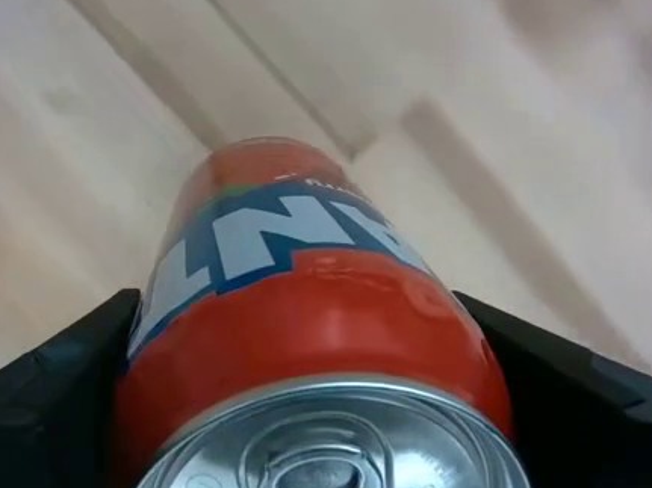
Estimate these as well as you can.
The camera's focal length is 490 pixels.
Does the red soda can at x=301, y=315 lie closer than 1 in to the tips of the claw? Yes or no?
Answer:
no
